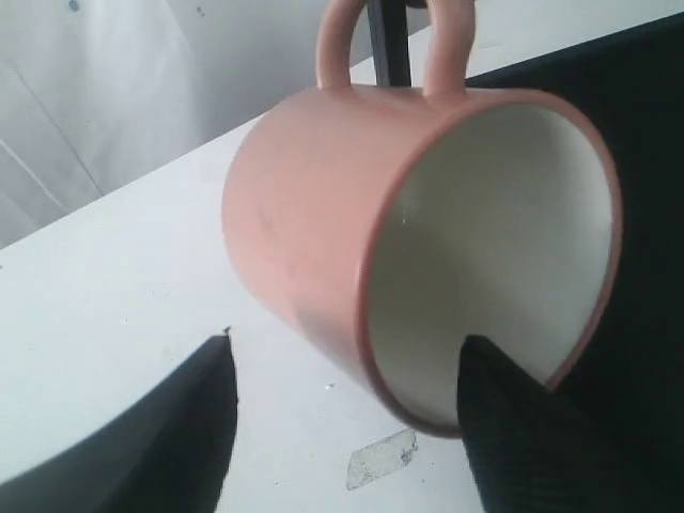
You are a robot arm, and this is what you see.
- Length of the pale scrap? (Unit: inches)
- approx. 1.9 inches
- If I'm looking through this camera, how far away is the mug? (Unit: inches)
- approx. 4.6 inches
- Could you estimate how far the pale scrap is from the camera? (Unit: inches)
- approx. 13.0 inches
